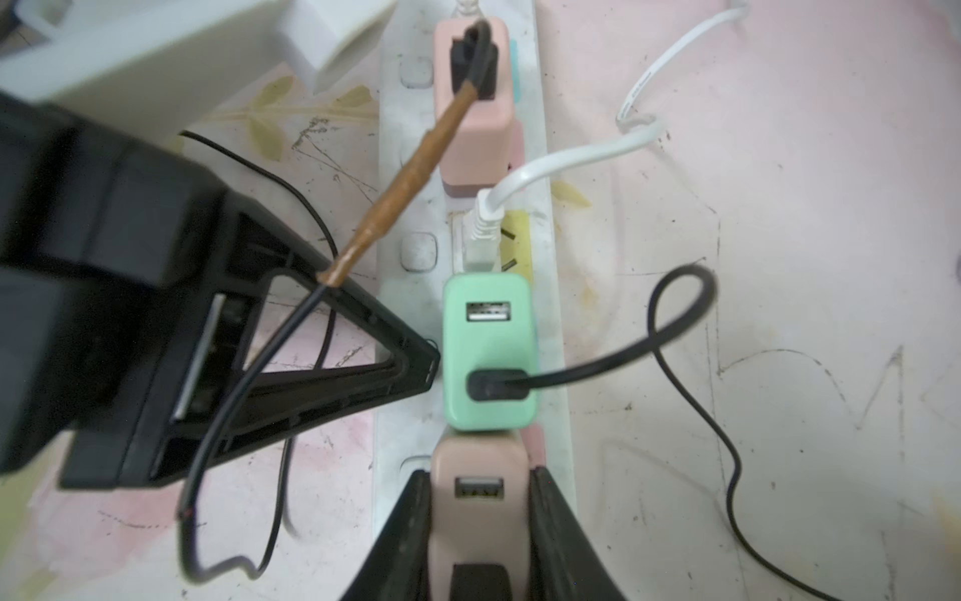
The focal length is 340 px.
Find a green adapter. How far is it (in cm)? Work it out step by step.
Pixel: (488, 307)
Edge pixels: (442, 352), (537, 349)
Apparent span = sqrt((537 - 442)^2 + (352 - 349)^2) = 95 px
Physical span: about 2.5 cm
Distance = focal length * physical span / apparent span = 340 * 2.5 / 95 = 8.9 cm
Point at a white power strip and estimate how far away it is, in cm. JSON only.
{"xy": [408, 422], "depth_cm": 13.8}
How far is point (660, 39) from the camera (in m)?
0.207
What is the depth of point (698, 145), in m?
0.194
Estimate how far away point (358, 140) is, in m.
0.184
